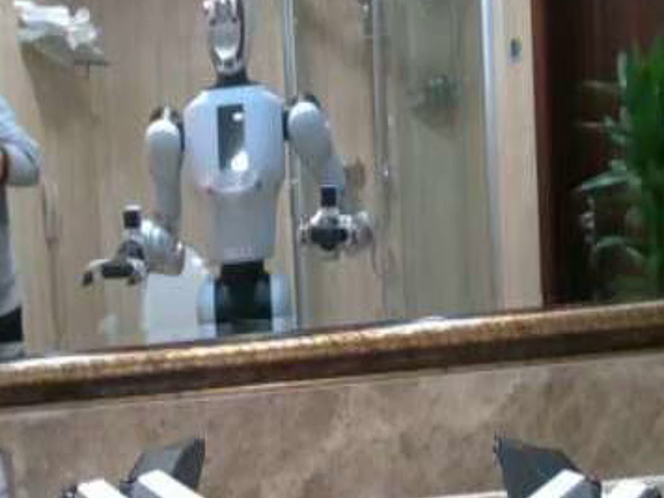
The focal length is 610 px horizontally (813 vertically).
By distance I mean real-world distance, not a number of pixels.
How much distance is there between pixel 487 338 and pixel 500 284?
1532 mm

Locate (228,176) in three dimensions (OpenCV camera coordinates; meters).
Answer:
(-0.243, -0.127, 1.399)

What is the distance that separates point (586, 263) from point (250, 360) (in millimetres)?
1271

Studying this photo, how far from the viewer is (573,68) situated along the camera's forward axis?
5.605ft

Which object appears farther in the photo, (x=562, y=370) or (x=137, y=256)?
(x=137, y=256)

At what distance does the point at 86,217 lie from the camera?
2.843m

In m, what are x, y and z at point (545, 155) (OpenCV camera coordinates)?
(0.631, -0.207, 1.798)

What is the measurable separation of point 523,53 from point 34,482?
178.7 centimetres

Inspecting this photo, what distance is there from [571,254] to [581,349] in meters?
1.097

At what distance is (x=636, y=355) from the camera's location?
734 mm

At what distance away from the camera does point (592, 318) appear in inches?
28.70

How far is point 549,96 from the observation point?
1.772 m

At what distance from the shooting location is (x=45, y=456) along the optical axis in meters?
0.747

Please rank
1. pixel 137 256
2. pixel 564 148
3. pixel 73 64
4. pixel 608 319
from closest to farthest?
pixel 608 319 → pixel 137 256 → pixel 564 148 → pixel 73 64

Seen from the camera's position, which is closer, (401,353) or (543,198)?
(401,353)

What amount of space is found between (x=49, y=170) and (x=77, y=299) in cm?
42.8

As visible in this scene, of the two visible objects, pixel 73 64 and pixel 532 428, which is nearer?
pixel 532 428

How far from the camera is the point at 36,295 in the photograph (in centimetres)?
234.4

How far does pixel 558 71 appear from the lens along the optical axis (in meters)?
1.755

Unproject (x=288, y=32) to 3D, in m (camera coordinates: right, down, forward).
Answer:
(-0.214, -0.780, 2.901)

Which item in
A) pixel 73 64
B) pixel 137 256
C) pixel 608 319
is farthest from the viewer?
pixel 73 64

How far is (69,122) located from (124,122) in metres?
0.302

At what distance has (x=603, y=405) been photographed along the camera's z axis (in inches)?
29.00
